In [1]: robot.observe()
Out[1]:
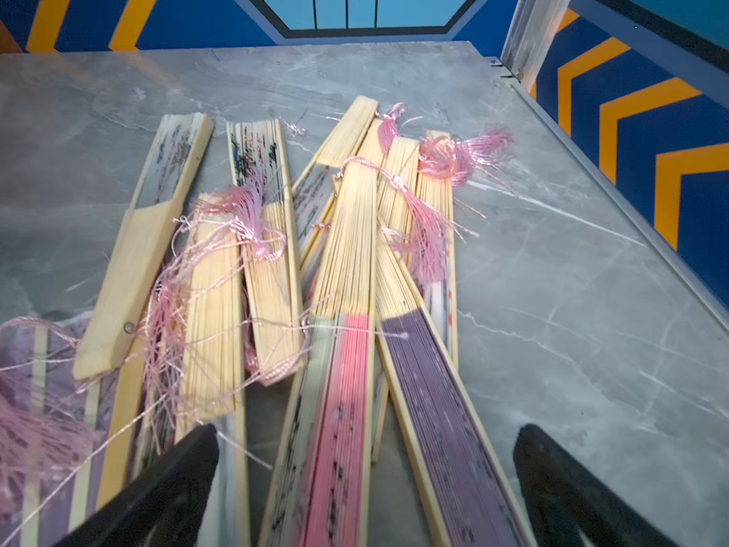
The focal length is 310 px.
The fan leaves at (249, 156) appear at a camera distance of 23 cm.
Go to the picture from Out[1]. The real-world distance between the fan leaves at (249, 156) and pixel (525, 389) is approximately 23 cm.
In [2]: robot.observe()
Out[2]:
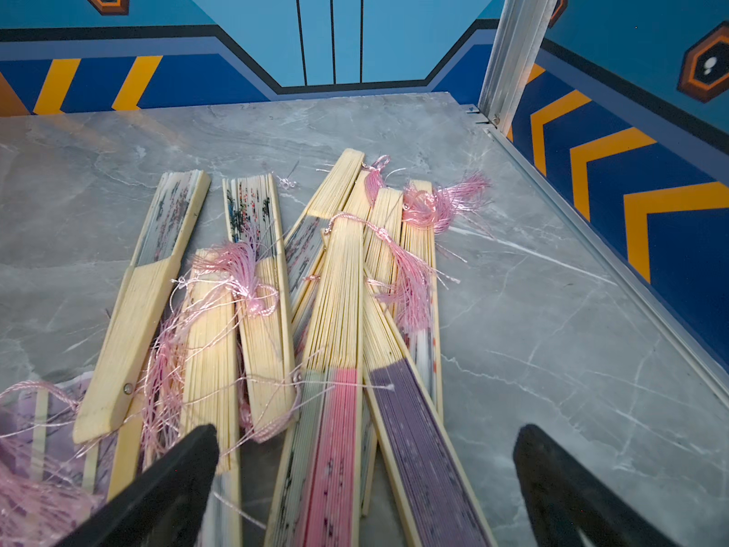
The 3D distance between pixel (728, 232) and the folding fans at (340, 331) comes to 31 cm.
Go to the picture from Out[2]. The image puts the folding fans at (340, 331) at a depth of 16 cm.
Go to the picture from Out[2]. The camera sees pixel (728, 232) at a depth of 23 cm.
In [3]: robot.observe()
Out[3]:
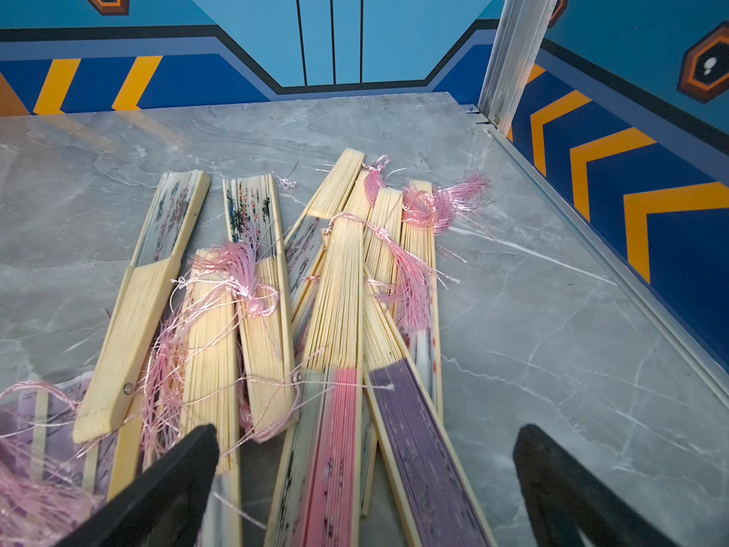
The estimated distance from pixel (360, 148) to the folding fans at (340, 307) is 21 cm.
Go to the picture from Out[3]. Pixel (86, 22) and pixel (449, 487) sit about 49 cm from each other.
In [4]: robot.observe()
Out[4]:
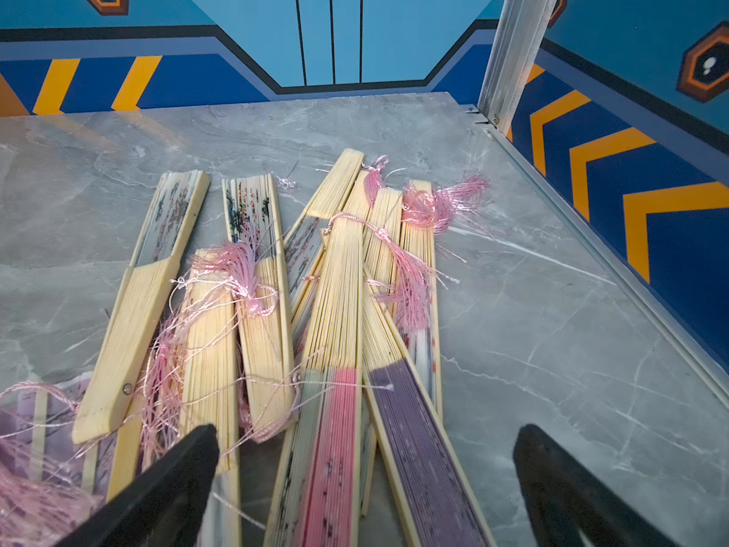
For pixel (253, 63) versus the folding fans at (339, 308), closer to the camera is the folding fans at (339, 308).
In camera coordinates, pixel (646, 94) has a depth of 27 cm.
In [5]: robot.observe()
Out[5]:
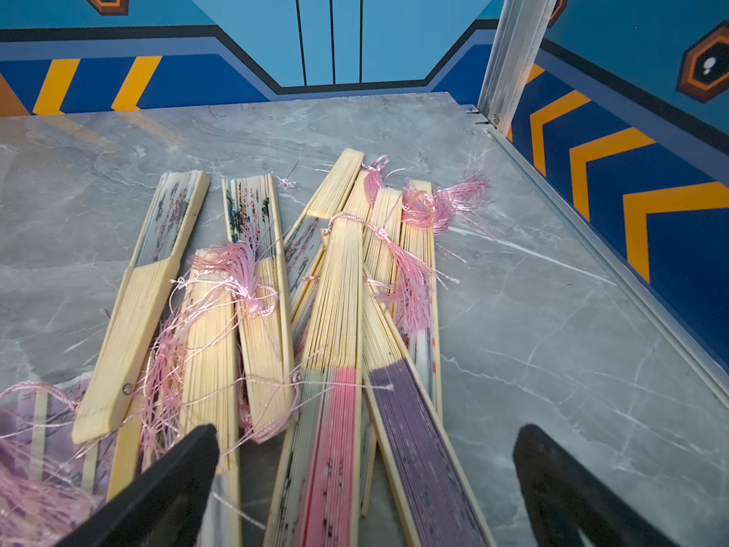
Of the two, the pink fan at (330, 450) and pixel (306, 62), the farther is pixel (306, 62).
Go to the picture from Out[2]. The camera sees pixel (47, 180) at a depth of 28 cm.
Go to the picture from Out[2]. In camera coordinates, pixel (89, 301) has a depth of 20 cm.
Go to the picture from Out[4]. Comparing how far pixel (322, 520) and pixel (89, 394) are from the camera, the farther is pixel (89, 394).
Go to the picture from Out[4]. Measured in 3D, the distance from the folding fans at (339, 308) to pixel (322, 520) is 9 cm.
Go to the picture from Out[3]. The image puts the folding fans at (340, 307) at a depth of 17 cm.
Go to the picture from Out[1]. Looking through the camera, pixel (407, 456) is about 13 cm away.
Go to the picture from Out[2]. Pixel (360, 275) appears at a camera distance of 18 cm.
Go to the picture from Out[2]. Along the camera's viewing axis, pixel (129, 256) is 23 cm out.
